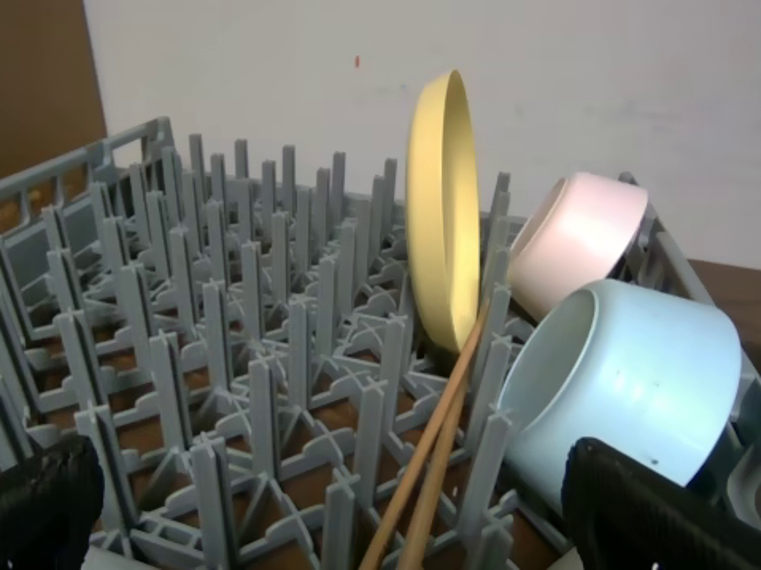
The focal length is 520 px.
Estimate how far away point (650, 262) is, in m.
0.360
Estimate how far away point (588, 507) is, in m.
0.083
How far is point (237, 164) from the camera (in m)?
0.561
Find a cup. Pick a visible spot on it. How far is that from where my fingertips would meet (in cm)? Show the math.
Where the fingertips would meet: pixel (321, 467), depth: about 9.5 cm
Cup: pixel (625, 373), depth: about 19.3 cm
Forward = object depth - fingertip depth = 19.3 - 9.5 = 9.8 cm
Right of the fingertips: about 11.4 cm
Down from the fingertips: about 0.0 cm
Straight-line distance = sqrt(forward^2 + right^2 + down^2) = sqrt(9.8^2 + 11.4^2 + 0.0^2) = 15.0 cm
